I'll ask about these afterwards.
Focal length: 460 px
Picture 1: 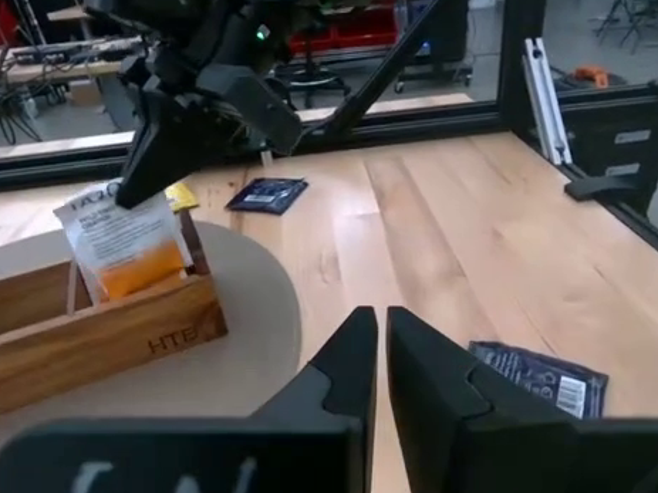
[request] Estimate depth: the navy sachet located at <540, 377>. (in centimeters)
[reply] 24.8 cm
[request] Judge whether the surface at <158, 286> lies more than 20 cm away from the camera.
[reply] Yes
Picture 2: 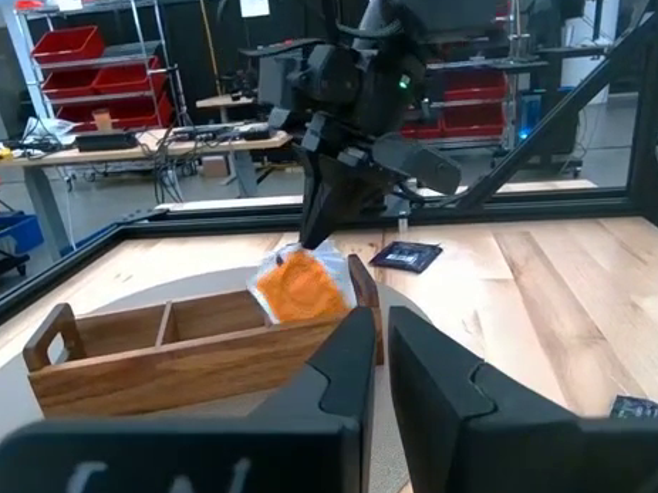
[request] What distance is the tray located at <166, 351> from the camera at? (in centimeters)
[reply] 31.4 cm
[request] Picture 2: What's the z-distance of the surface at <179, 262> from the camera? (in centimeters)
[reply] 58.8 cm
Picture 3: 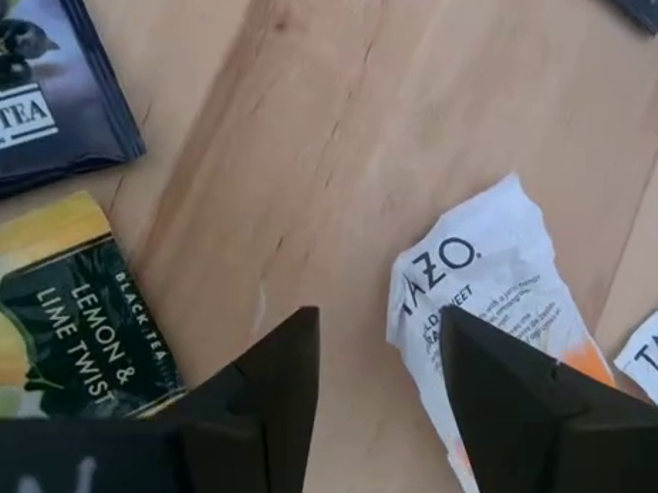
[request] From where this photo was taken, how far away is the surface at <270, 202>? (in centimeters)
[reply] 12.2 cm
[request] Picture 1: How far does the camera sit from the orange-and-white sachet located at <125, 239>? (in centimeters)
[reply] 29.2 cm
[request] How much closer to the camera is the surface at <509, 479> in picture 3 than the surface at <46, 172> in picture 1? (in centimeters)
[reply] 49.2 cm
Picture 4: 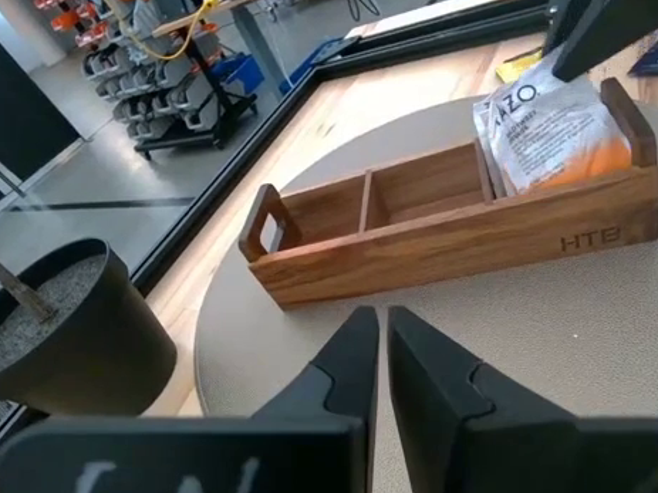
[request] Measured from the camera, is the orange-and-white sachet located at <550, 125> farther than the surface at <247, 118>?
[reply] No
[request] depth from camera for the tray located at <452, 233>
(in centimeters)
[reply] 26.5 cm
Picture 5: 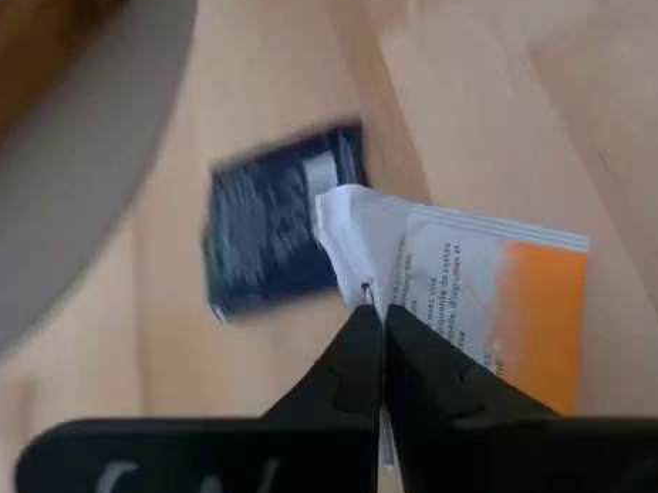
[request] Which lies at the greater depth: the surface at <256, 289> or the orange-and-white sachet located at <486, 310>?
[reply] The surface at <256, 289>
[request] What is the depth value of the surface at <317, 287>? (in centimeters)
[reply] 16.1 cm
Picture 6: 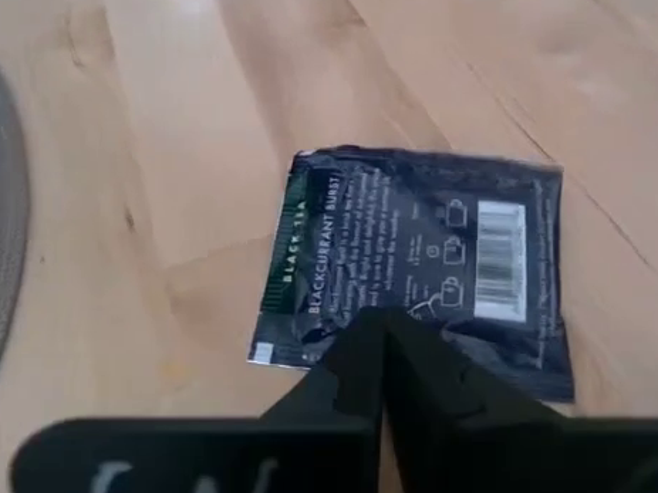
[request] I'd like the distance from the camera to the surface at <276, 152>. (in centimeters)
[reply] 14.3 cm
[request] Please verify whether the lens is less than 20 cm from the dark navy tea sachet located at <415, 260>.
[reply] Yes
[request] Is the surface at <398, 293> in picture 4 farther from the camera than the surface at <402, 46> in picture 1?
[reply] No
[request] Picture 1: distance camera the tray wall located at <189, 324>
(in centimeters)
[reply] 29.5 cm
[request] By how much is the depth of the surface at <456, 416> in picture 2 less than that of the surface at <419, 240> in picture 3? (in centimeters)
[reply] 7.2 cm
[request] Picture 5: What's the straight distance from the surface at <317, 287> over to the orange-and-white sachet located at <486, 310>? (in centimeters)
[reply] 7.0 cm
